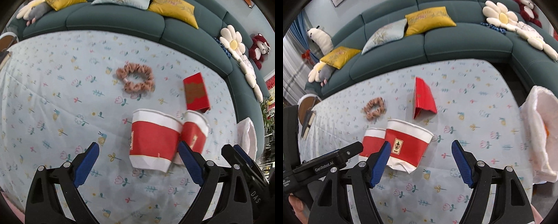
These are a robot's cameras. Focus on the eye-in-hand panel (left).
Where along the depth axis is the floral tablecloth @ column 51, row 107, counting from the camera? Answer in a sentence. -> In this image, the depth of the floral tablecloth @ column 51, row 107 is roughly 151 mm.
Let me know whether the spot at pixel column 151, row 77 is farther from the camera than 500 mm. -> no
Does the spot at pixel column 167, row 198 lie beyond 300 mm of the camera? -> no
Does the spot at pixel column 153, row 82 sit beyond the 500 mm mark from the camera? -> no
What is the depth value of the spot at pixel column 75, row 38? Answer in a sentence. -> The spot at pixel column 75, row 38 sits 223 mm from the camera.
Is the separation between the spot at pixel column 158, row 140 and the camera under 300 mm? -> yes
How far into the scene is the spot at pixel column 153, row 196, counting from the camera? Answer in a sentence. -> The photo places the spot at pixel column 153, row 196 at a depth of 139 mm.
